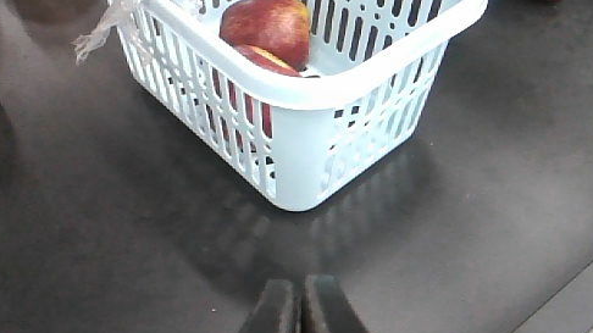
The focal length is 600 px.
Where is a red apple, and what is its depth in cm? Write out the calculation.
Pixel: (270, 22)
Edge pixels: (228, 7), (309, 38)
Apparent size = √((309 - 228)² + (38 - 7)²) = 87 px
Physical size ≈ 7.4 cm
Distance = focal length · physical size / apparent size = 600 · 7.4 / 87 = 51.0 cm
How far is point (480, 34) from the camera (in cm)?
59.9
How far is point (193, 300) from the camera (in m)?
0.40
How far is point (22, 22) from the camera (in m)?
0.58
